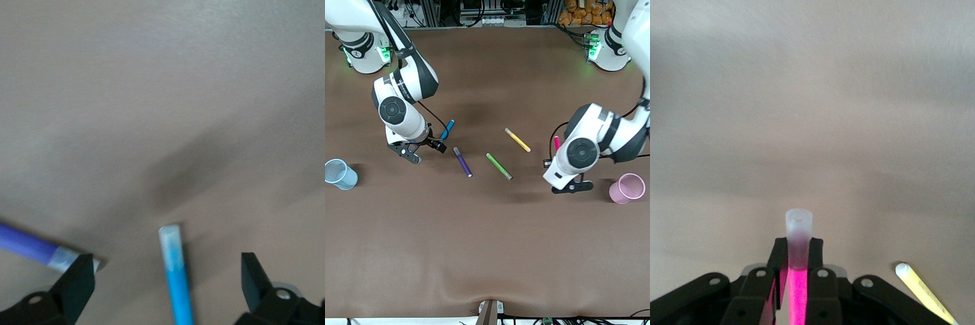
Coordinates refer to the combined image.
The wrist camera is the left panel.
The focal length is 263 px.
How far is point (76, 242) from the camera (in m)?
0.21
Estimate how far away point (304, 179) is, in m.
0.20
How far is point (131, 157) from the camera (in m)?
0.19
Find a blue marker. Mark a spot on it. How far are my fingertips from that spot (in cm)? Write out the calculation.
Where the fingertips would meet: at (167, 259), depth ≈ 16.4 cm
Blue marker: at (178, 278), depth ≈ 21.0 cm
Ahead = object depth − fingertip depth = 21.0 − 16.4 = 4.6 cm
Right of the fingertips ≈ 0.5 cm
Down from the fingertips ≈ 3.2 cm
Total distance = √(ahead² + right² + down²) = √(4.6² + 0.5² + 3.2²) = 5.6 cm
